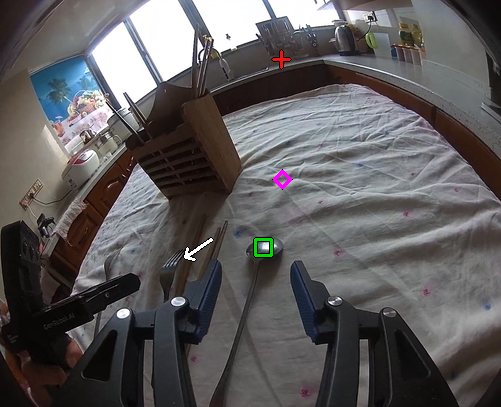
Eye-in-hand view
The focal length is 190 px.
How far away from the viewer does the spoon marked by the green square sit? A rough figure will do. approximately 0.18 meters
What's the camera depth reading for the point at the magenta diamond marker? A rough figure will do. approximately 0.25 meters
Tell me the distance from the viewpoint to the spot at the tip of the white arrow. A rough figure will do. approximately 0.22 meters
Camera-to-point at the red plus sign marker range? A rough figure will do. approximately 1.15 meters
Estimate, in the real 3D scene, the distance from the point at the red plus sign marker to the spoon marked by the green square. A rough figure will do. approximately 1.59 meters
